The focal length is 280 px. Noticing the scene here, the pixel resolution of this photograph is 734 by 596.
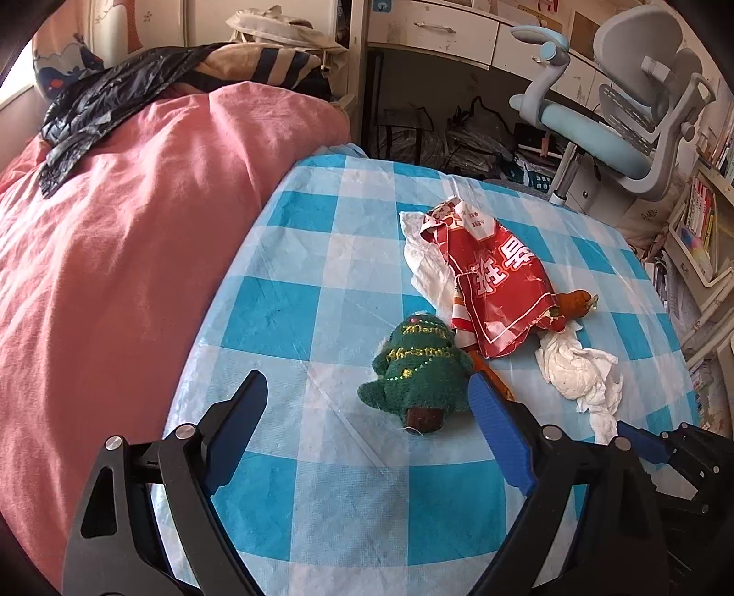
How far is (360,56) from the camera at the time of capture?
0.622 metres

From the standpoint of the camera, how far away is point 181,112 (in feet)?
0.866

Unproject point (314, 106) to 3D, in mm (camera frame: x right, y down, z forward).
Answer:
(-81, -309, 372)

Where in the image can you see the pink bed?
(115,275)

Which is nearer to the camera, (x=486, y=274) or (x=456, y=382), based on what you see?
(x=456, y=382)

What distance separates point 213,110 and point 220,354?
13.65 inches

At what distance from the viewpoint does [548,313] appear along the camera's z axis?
152 millimetres

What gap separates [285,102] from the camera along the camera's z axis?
0.340 meters

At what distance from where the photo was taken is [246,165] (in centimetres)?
25.7

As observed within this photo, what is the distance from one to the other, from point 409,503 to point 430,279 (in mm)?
138

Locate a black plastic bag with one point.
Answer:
(92, 106)

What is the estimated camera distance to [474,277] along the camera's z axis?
182mm

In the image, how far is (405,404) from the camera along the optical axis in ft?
0.420

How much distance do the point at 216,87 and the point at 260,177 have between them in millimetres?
301

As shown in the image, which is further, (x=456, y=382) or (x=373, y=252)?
(x=373, y=252)

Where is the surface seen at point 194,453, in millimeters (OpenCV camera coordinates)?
(-49, 45, 62)

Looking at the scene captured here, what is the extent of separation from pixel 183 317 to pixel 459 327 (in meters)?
0.182

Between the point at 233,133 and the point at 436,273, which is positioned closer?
the point at 436,273

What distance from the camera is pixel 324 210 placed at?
24.6cm
